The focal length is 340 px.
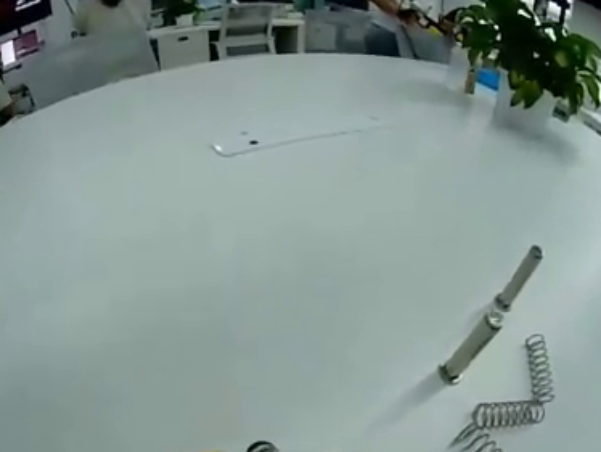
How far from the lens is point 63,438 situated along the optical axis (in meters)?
0.13

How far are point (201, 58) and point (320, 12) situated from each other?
3.309ft

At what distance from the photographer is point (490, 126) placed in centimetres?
62.3

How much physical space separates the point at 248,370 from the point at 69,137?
1.680 feet

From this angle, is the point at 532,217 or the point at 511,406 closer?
the point at 511,406

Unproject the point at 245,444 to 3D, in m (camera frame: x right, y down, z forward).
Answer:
(-0.027, 0.108, 0.142)

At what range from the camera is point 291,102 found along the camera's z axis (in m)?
0.56

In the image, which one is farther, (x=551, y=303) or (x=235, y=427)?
(x=551, y=303)

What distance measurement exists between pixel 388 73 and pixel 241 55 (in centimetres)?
218.8

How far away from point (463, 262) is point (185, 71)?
2.635ft

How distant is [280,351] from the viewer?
0.19 m

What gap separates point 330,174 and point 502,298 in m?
0.21

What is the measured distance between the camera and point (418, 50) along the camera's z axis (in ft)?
4.25

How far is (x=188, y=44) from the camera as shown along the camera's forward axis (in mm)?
2385

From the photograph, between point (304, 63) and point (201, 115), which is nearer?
point (201, 115)

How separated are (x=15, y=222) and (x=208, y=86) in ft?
1.56

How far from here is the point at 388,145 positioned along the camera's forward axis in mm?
439

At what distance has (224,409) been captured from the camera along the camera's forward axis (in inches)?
6.17

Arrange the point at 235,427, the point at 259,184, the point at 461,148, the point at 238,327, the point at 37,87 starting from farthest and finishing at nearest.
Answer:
the point at 37,87
the point at 461,148
the point at 259,184
the point at 238,327
the point at 235,427

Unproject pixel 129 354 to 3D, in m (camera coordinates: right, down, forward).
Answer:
(-0.105, 0.074, 0.177)

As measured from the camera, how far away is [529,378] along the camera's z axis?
179 millimetres

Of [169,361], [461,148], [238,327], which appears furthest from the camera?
[461,148]

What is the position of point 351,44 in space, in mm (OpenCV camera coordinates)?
(439, -1571, 2585)
